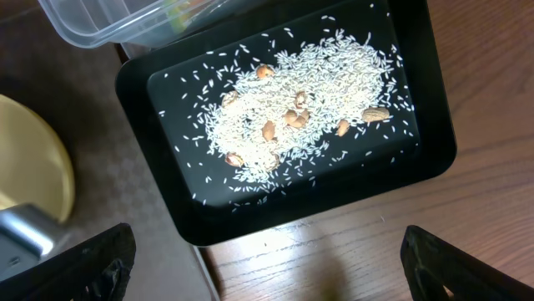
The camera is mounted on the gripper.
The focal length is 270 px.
The forward distance from the fingertips along the approach axis to the black tray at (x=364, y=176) is 178 mm.
The left/right displacement of the black tray relative to the tool tip is 105 mm right.
